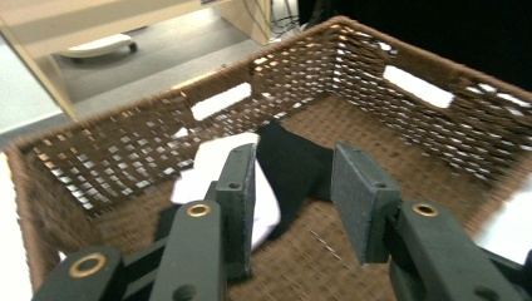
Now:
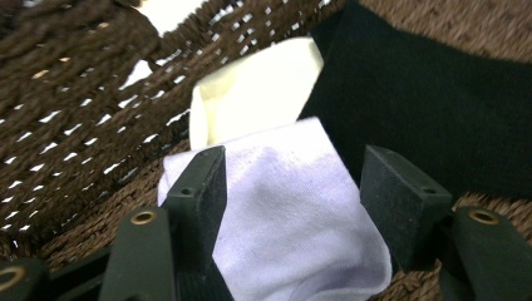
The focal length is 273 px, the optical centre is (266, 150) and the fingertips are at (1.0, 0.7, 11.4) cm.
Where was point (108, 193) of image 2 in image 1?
[133, 197]
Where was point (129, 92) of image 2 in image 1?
[174, 139]
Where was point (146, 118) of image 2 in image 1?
[174, 155]
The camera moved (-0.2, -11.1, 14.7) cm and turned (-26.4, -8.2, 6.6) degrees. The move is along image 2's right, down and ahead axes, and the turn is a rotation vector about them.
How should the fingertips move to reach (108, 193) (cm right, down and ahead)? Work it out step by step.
Same point in image 1: (133, 197)
Lens distortion: small
Without the rotation = (133, 197) rotated by (26.4, 8.2, -6.6) degrees = (176, 82)
Shift in y = 82 − 193 = -111 px
Pixels from centre = 82 − 150 = -68 px
Depth = (focal length × move down − pixels from centre × move ahead) ÷ shift = (273 × (-11.1) − (-68) × 14.7) ÷ (-111) = (-3030.3 − (-999.6)) ÷ (-111) = -2030.7 ÷ (-111) = 18.3 cm
Right of the camera = (x − centre x) × depth ÷ focal length = (108 − 266) × 18.3 ÷ 273 = -10.6 cm
Down from the camera = (y − centre y) × depth ÷ focal length = (193 − 150) × 18.3 ÷ 273 = 2.9 cm
From the fingertips = (right, down, depth) − fingertips = (-10.6, 2.9, 18.3) − (1.0, 0.7, 11.4) = (-11.6, 2.2, 6.9) cm
Between the fingers? no
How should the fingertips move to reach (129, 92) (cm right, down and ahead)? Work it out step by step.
Same point in image 1: (174, 139)
Lens distortion: small
Without the rotation = (174, 139) rotated by (26.4, 8.2, -6.6) degrees = (199, 14)
Shift in y = 14 − 92 = -78 px
Pixels from centre = 14 − 150 = -136 px
Depth = (focal length × move down − pixels from centre × move ahead) ÷ shift = (273 × (-11.1) − (-136) × 14.7) ÷ (-78) = (-3030.3 − (-1999.2)) ÷ (-78) = -1031.1 ÷ (-78) = 13.2 cm
Right of the camera = (x − centre x) × depth ÷ focal length = (129 − 266) × 13.2 ÷ 273 = -6.6 cm
Down from the camera = (y − centre y) × depth ÷ focal length = (92 − 150) × 13.2 ÷ 273 = -2.8 cm
From the fingertips = (right, down, depth) − fingertips = (-6.6, -2.8, 13.2) − (1.0, 0.7, 11.4) = (-7.6, -3.5, 1.8) cm
Between the fingers? no
